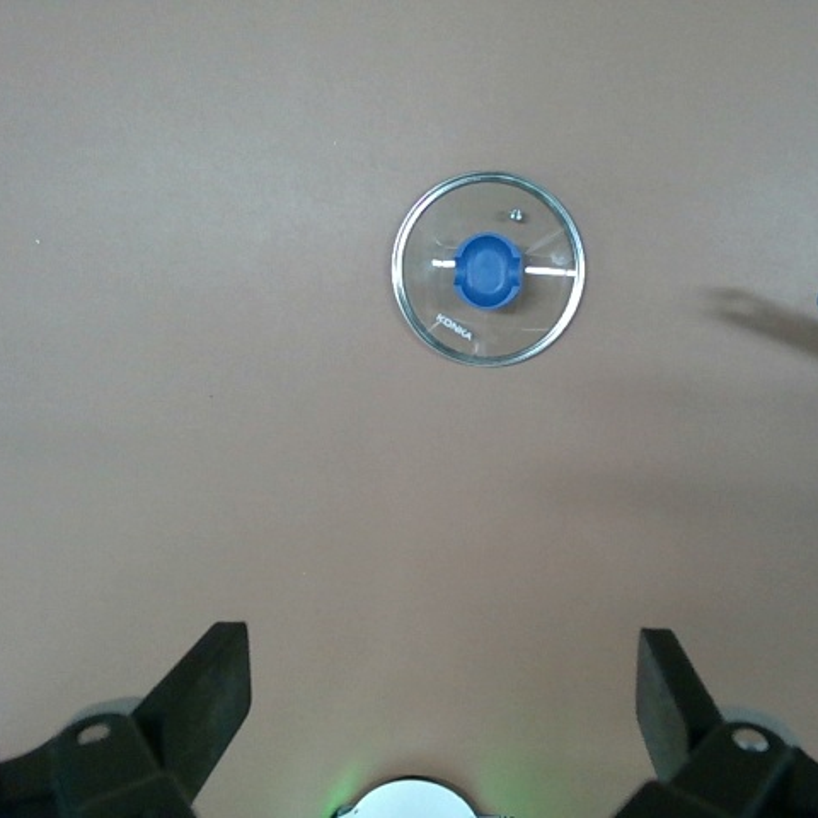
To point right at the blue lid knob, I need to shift 1.0 cm right and 15.6 cm up.
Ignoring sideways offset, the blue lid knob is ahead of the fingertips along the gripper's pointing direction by 39.1 cm.
